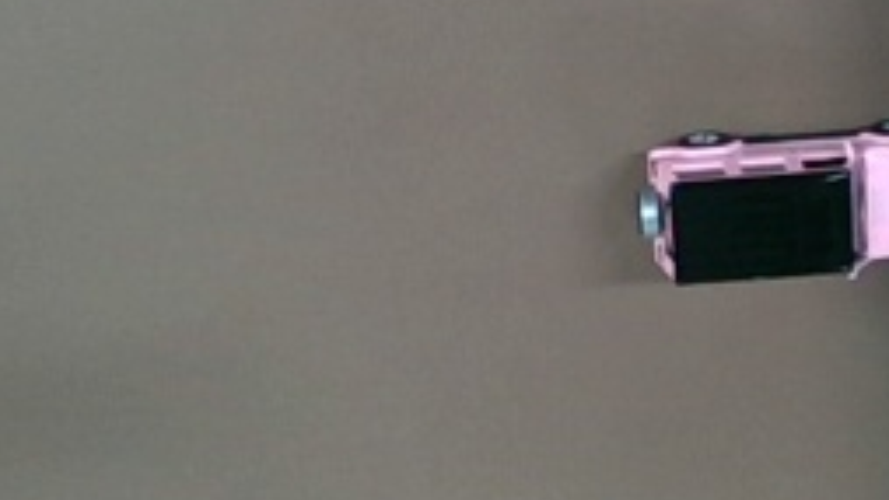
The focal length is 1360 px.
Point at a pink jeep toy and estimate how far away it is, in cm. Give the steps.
Pixel: (736, 204)
Edge pixels: (797, 136), (805, 272)
Span in the image = √((805 - 797)² + (272 - 136)²) = 136 px
True span ≈ 5.4 cm
Depth = focal length · true span / span in the image = 1360 · 5.4 / 136 = 54.0 cm
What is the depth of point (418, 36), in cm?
55.9
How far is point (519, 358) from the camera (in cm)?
58.9
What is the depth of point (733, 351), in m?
0.590
